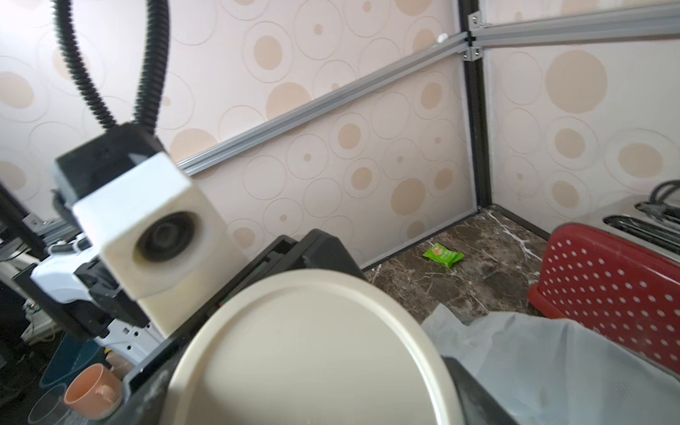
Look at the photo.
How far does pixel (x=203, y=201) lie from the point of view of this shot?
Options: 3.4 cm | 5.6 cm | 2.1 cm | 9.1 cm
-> 9.1 cm
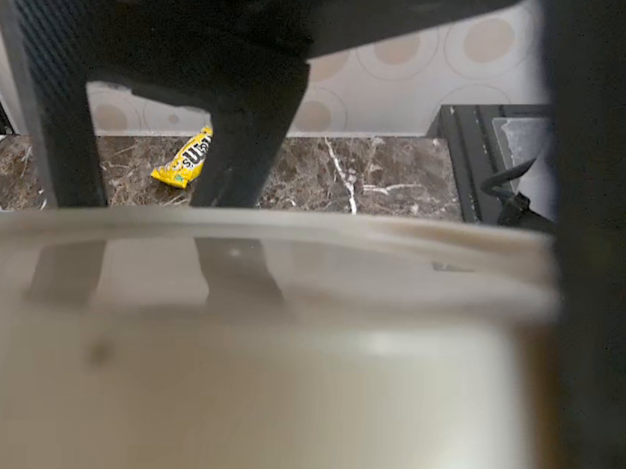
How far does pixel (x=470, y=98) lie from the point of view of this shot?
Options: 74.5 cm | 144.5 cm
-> 74.5 cm
